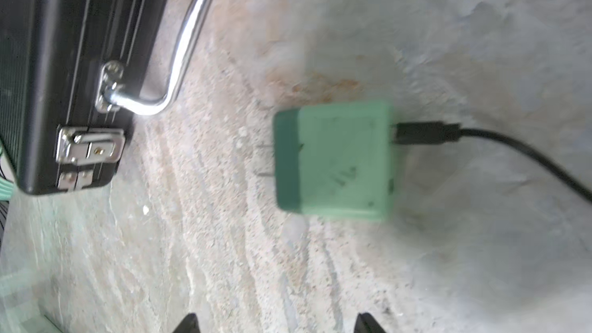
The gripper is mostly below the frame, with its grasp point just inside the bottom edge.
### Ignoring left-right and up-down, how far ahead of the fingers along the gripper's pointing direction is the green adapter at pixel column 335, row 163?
The green adapter at pixel column 335, row 163: 0.028 meters.

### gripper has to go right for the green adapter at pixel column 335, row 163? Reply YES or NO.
YES

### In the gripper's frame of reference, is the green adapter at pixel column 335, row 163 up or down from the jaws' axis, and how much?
Go 0.047 meters up.

